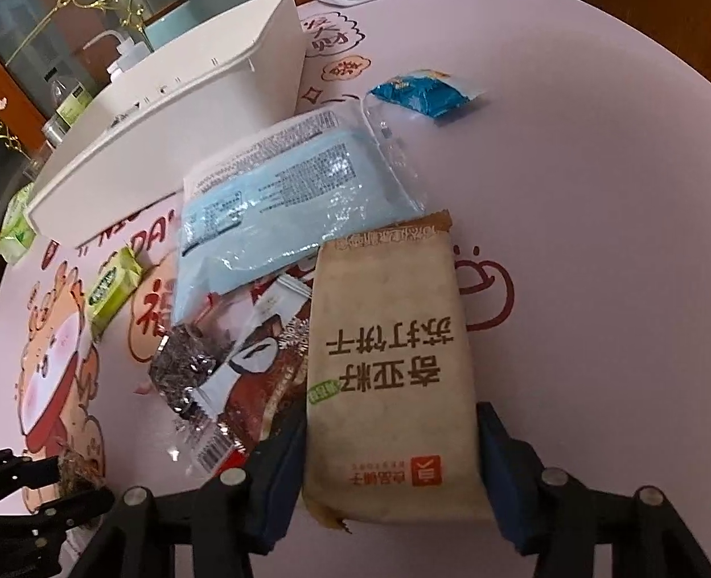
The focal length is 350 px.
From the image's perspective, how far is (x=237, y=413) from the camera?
0.443 feet

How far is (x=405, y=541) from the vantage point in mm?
111

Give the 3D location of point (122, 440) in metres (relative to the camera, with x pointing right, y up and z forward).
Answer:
(-0.153, -0.091, 0.170)

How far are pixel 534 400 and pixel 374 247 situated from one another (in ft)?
0.300

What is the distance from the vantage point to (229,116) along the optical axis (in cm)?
20.2

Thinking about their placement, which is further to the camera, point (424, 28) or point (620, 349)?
point (424, 28)

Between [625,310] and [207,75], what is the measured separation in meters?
0.262

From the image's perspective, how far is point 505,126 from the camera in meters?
0.198

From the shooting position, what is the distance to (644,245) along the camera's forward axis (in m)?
0.136

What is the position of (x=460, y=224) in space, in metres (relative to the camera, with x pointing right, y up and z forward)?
(0.053, 0.034, 0.171)

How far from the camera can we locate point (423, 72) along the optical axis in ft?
0.719

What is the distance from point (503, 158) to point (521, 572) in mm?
214

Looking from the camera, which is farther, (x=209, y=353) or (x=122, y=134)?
(x=122, y=134)

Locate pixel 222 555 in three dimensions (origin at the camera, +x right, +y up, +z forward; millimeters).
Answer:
(-27, -49, 48)

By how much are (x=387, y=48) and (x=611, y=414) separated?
14.13 inches

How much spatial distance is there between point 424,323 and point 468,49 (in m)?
0.291

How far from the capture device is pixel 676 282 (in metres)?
0.122

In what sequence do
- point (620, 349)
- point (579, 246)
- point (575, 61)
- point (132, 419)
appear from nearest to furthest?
1. point (620, 349)
2. point (579, 246)
3. point (132, 419)
4. point (575, 61)

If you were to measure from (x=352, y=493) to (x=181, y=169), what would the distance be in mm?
252

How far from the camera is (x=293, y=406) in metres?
0.112

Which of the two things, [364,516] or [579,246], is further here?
[579,246]

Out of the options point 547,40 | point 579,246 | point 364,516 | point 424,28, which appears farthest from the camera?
point 424,28

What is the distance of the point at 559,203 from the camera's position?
161mm
